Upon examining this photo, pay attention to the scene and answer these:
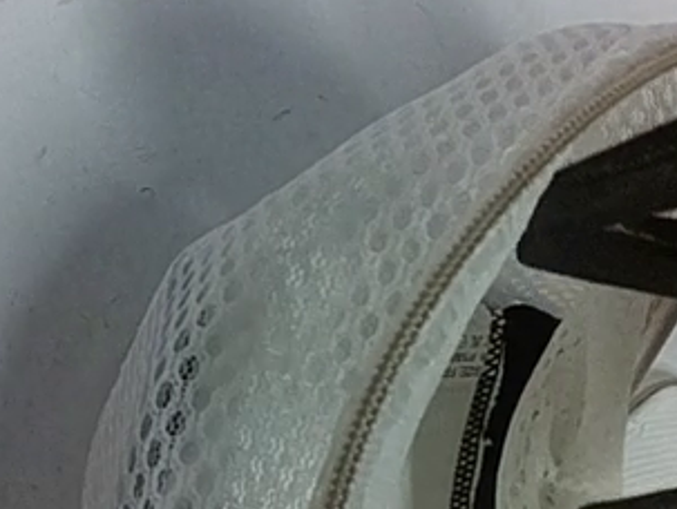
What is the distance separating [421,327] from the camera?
0.252ft

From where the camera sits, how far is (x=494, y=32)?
26.7 cm

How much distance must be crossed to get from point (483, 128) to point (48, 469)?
5.49 inches

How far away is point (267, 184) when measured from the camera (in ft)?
0.71

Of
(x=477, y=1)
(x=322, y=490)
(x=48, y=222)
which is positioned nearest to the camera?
(x=322, y=490)

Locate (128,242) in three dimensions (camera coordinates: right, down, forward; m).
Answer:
(-0.055, -0.003, 0.196)

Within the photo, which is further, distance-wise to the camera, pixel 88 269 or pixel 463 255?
pixel 88 269

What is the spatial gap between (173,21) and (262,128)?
4.2 centimetres

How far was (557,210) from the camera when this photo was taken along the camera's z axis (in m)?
0.12

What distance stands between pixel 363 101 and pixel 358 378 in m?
0.17

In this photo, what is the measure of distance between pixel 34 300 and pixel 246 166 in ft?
0.23

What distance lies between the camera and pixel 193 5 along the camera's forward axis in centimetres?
21.9

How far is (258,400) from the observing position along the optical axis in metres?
0.08

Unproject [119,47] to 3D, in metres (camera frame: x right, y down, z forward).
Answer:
(-0.062, -0.059, 0.206)

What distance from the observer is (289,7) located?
23.3cm

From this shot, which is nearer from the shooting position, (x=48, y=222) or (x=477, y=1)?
(x=48, y=222)

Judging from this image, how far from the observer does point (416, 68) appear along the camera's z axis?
0.25 meters

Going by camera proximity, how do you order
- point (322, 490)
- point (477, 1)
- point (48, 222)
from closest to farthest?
point (322, 490) < point (48, 222) < point (477, 1)

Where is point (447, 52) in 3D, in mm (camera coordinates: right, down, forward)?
(38, -69, 255)

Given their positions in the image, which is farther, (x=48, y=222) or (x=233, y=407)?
(x=48, y=222)

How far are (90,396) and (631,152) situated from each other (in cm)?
13.8

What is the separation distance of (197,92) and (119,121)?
2.5cm

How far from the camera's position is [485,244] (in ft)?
0.27
